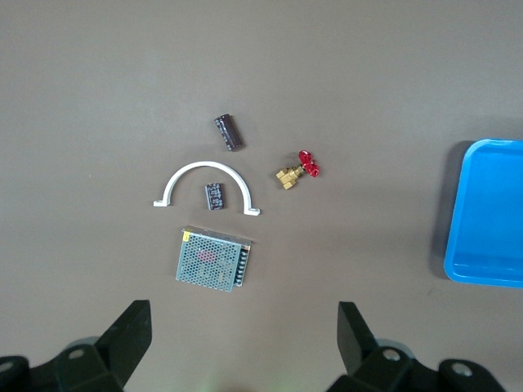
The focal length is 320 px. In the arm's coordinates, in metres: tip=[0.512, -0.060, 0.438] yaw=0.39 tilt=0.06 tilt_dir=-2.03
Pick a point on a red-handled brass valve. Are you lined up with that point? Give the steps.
Red-handled brass valve: at (288, 175)
Spot straight below the gripper: (269, 202)
Error right in the image ≈ 0.035 m
Error up in the image ≈ 0.051 m
Image right, in the arm's axes = (cos(yaw), sin(yaw)) = (cos(0.39), sin(0.39)) = (0.925, 0.380)
Image up, in the arm's axes = (-sin(yaw), cos(yaw)) = (-0.380, 0.925)
Move = error right × image right + error up × image up = 0.035 × (0.925, 0.380) + 0.051 × (-0.380, 0.925) = (0.013, 0.060) m
Goal = tip + move = (0.512, -0.060) + (0.013, 0.060) = (0.525, 0.000) m
Length of the move = √(0.013² + 0.060²) = 0.061 m
Lined up (within 0.02 m)? 0.061 ≥ 0.02, so no
